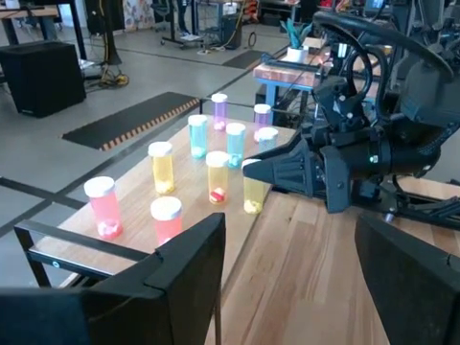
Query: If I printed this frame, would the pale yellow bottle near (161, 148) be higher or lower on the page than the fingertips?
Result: Higher
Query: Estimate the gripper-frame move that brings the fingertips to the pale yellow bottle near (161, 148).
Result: Left by 141 mm, down by 42 mm, forward by 267 mm
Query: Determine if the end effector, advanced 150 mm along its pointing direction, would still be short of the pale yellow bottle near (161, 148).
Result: Yes
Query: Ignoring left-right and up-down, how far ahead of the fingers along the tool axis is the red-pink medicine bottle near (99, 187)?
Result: ~177 mm
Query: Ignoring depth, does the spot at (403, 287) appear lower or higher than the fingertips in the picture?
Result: Lower
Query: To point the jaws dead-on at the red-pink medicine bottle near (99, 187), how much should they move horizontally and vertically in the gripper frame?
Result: Left by 173 mm, down by 57 mm
